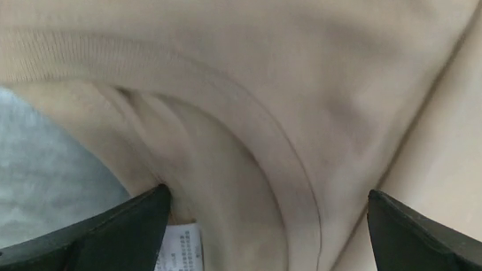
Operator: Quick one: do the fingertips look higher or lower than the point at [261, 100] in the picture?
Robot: In the picture, the fingertips appear lower than the point at [261, 100].
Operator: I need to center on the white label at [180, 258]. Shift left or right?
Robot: Left.
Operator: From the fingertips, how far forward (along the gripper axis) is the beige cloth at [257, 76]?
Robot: I'd say 3.3cm.
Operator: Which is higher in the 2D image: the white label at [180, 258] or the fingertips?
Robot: The fingertips are higher in the 2D image.
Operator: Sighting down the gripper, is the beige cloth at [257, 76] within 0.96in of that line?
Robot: no
